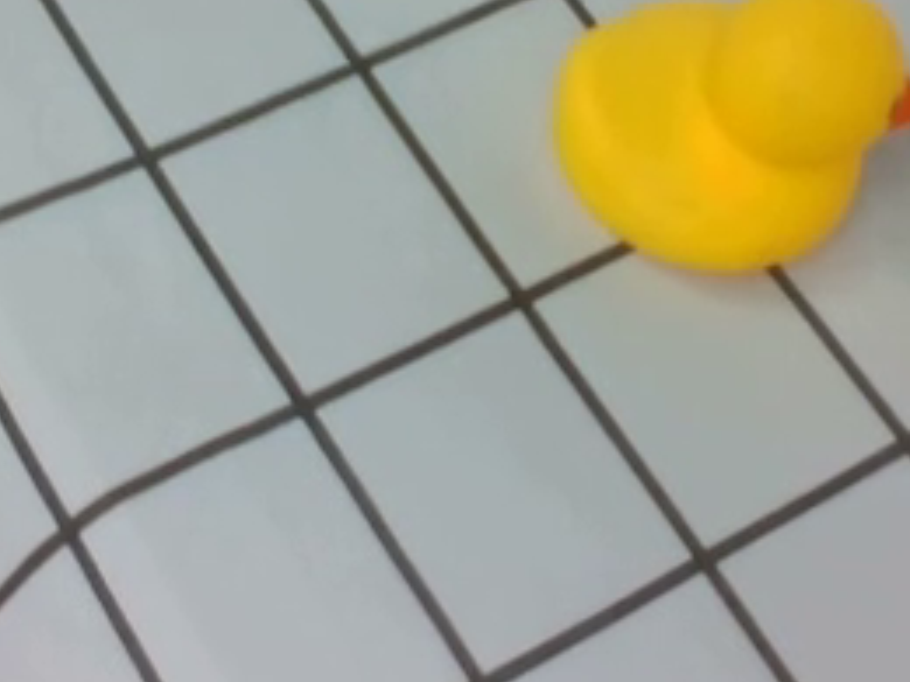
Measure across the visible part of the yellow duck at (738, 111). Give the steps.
Physical size ≈ 4.4 cm
Endpoints: (716, 0), (769, 264)
Size in pixels = sqrt((769 - 716)^2 + (264 - 0)^2) = 269 px
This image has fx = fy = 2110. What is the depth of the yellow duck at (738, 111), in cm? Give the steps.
Distance = focal length * physical size / size in pixels = 2110 * 4.4 / 269 = 34.5 cm
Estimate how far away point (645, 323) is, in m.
0.339
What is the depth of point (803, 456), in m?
0.331
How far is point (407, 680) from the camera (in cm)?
30.3
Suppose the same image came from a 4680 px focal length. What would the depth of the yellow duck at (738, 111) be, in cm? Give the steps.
Distance = focal length * physical size / size in pixels = 4680 * 4.4 / 269 = 76.6 cm
